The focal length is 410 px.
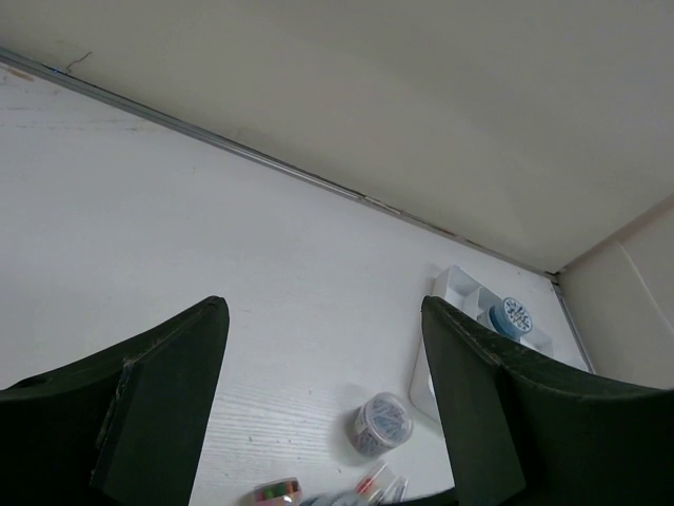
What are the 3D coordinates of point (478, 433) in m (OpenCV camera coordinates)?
(0.031, 0.039, 0.092)

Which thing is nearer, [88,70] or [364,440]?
[364,440]

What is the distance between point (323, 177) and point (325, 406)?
0.406m

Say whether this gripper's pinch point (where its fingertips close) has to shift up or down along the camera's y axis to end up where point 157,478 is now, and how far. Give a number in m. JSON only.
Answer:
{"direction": "down", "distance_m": 0.033}

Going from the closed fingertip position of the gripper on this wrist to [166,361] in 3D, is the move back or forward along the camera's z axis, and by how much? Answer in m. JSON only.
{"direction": "back", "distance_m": 0.052}

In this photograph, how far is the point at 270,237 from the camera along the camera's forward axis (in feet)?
1.908

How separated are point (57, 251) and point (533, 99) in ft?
2.213

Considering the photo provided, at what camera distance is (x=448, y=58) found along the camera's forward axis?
1.901ft

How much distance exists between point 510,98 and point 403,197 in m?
0.245

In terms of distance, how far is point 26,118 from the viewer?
490 millimetres

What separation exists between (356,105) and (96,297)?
0.443m

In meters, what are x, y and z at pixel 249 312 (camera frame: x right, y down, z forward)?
(-0.109, 0.064, 0.494)

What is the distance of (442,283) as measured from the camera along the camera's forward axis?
26.78 inches

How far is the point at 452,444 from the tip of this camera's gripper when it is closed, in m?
0.063

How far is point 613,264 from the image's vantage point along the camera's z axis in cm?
89.9

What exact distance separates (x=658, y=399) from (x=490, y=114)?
27.09 inches

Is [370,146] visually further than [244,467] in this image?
Yes

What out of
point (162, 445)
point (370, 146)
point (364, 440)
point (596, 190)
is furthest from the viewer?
point (596, 190)

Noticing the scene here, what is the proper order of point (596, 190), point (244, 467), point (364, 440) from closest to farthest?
point (244, 467)
point (364, 440)
point (596, 190)

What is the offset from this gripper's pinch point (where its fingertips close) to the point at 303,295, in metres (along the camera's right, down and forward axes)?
(-0.042, 0.033, 0.403)

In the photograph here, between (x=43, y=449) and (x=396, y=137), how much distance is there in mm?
674

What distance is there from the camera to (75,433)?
64mm

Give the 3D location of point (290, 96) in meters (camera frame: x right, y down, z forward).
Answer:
(-0.074, -0.242, 0.613)

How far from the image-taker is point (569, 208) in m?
0.824

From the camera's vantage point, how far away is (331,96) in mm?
616

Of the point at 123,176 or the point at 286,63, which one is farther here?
the point at 286,63

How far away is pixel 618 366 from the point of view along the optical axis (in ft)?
2.721
